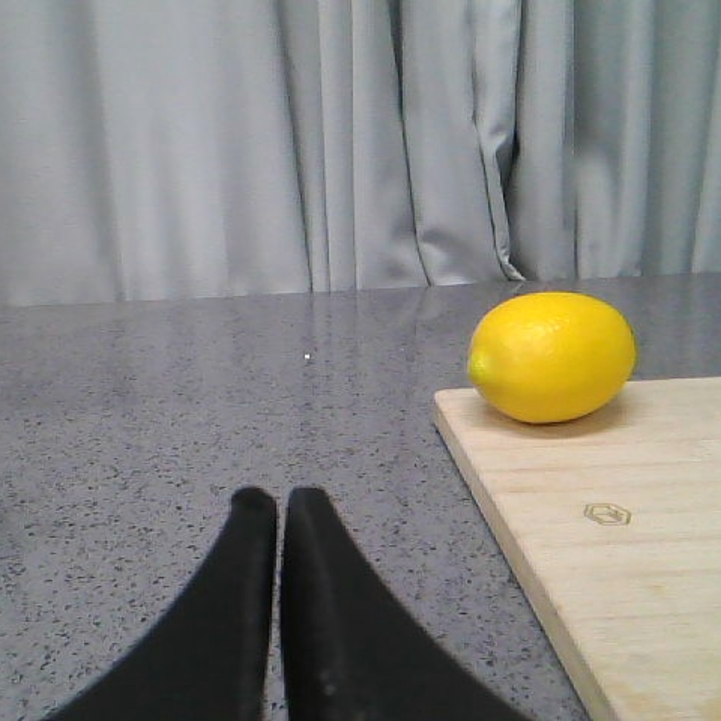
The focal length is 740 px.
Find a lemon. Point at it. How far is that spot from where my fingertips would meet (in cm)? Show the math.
Where the fingertips would meet: pixel (279, 540), depth ≈ 11.6 cm
Lemon: pixel (553, 353), depth ≈ 34.3 cm
Ahead = object depth − fingertip depth = 34.3 − 11.6 = 22.7 cm
Right of the fingertips ≈ 12.6 cm
Down from the fingertips ≈ -2.2 cm
Straight-line distance = √(ahead² + right² + down²) = √(22.7² + 12.6² + (-2.2)²) = 26.1 cm
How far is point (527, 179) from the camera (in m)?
0.707
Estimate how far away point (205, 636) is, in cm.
7.4
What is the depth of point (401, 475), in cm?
36.7
